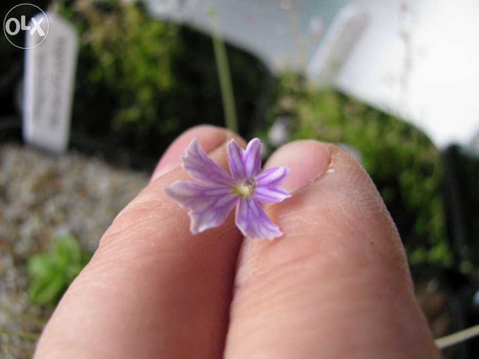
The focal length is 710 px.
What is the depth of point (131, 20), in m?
0.161
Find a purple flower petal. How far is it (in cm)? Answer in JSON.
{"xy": [203, 203], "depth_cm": 8.3}
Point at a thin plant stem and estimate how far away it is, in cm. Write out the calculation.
Location: (223, 73)
Opposite edges: (212, 5), (234, 132)
Size in the image = √((234 − 212)² + (132 − 5)²) = 129 px
Real size ≈ 3.0 cm
Depth = focal length × real size ÷ size in the image = 710 × 3.0 ÷ 129 = 16.5 cm
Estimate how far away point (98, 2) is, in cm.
16.4
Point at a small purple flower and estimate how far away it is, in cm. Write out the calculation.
Location: (230, 190)
Opposite edges: (173, 182), (289, 196)
Size in the image = √((289 − 173)² + (196 − 182)²) = 117 px
Real size ≈ 1.4 cm
Depth = focal length × real size ÷ size in the image = 710 × 1.4 ÷ 117 = 8.5 cm
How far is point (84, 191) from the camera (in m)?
0.152
